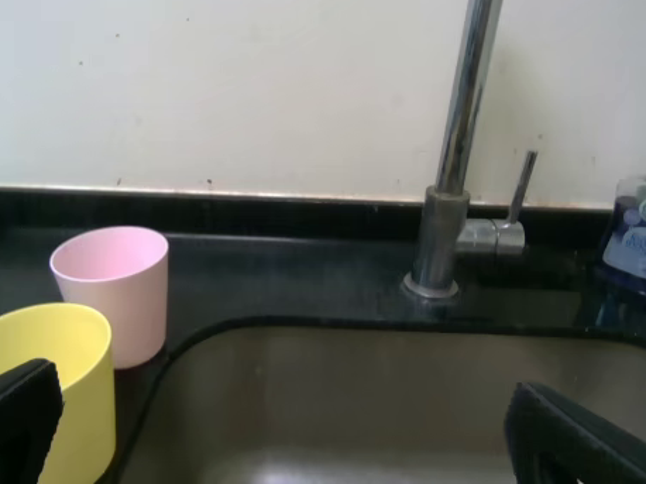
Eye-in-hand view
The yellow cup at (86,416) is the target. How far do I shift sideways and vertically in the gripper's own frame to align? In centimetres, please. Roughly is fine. left by 10, down by 11
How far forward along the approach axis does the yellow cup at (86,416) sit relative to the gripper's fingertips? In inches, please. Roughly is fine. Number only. 3
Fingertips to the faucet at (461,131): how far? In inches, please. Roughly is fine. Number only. 13
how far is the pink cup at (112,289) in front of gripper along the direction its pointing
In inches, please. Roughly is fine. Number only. 7
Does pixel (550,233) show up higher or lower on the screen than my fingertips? higher
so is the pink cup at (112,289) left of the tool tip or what yes
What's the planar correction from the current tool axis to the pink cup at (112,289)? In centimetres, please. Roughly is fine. left by 11, down by 9
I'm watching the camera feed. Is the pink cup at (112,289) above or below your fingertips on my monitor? above
